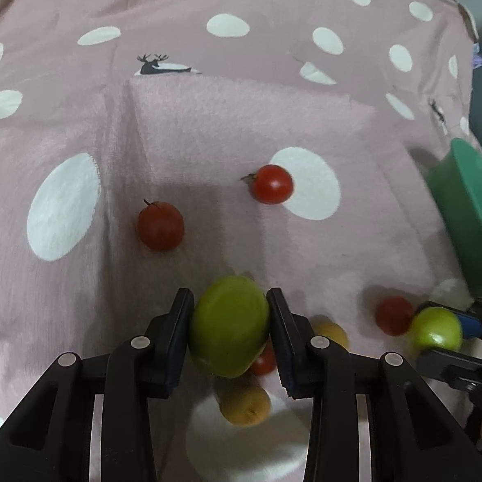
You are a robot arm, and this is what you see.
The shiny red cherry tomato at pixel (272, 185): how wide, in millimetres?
Roughly 30 mm.
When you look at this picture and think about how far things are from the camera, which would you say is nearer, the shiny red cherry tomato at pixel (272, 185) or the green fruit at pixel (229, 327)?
The green fruit.
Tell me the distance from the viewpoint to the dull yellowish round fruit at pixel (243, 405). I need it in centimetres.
Looks like 10.3 cm.
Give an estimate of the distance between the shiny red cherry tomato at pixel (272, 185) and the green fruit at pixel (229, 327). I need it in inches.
It's about 4.2 in.
